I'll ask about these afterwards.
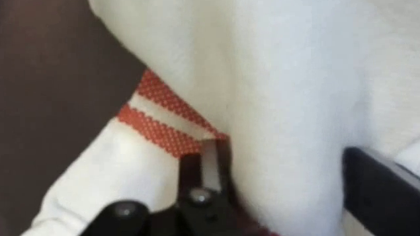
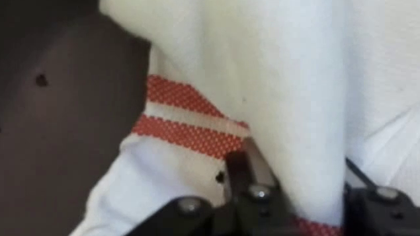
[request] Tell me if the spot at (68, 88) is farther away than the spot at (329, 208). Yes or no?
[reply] Yes
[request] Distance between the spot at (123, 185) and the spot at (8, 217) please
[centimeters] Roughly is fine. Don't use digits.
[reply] Five centimetres
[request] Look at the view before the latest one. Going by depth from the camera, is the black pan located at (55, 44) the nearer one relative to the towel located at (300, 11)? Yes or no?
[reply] No
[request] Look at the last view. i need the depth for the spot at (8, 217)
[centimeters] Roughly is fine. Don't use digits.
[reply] Eighteen centimetres
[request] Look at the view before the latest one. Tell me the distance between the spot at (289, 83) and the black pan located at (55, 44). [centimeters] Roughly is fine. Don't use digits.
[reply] Eight centimetres
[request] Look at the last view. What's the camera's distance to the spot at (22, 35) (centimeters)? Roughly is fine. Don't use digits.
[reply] Sixteen centimetres
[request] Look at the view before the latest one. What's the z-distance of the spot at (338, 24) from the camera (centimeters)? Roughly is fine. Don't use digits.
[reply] Fourteen centimetres
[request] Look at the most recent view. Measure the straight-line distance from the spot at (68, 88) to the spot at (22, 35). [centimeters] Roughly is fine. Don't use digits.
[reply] Two centimetres
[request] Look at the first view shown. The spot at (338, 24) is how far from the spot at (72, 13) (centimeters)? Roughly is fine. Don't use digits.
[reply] Nine centimetres
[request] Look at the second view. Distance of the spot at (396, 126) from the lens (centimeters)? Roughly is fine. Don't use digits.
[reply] Fifteen centimetres
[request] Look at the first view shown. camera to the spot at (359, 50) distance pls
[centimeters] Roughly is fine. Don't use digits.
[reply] Fourteen centimetres
